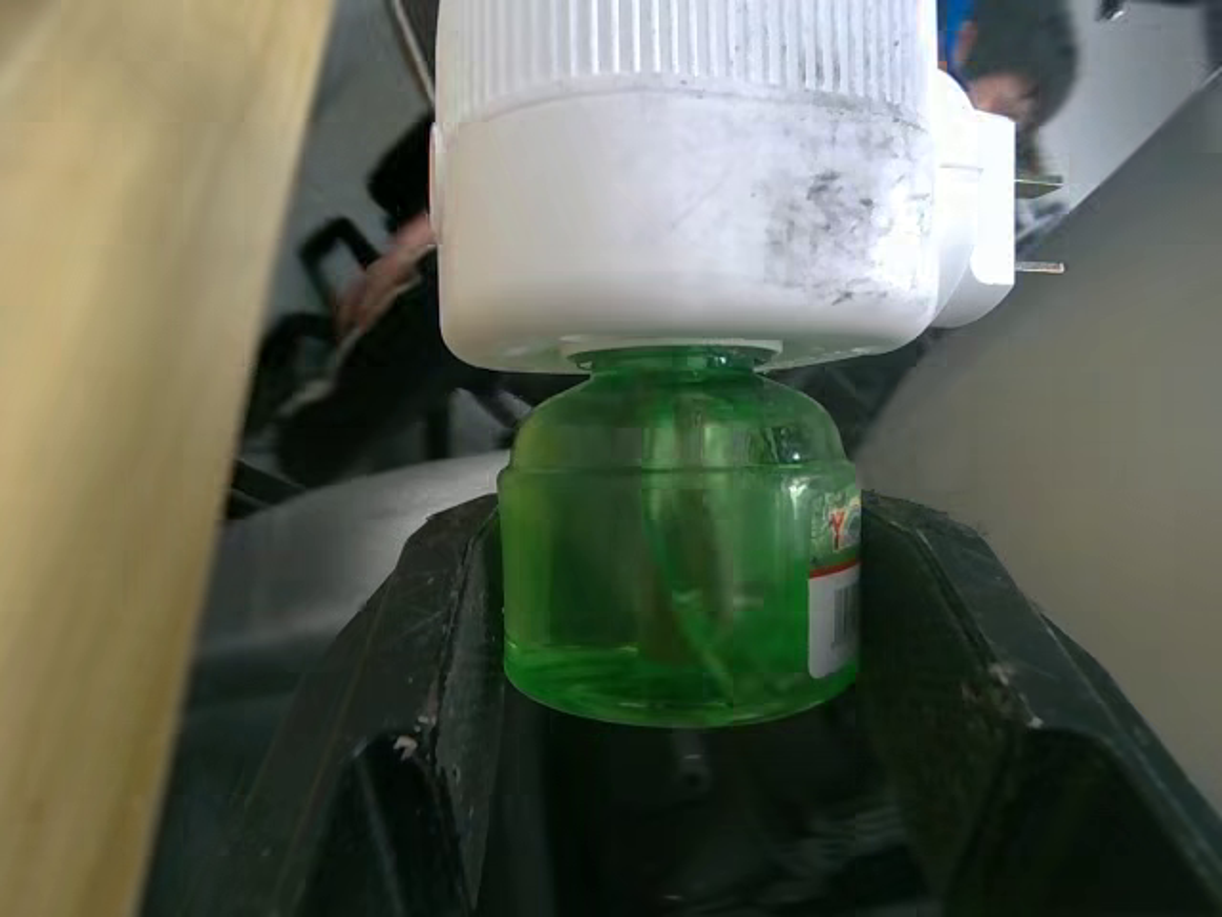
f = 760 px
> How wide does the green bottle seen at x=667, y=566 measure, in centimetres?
Maybe 3.8 centimetres.
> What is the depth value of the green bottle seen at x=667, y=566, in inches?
About 3.0 inches.
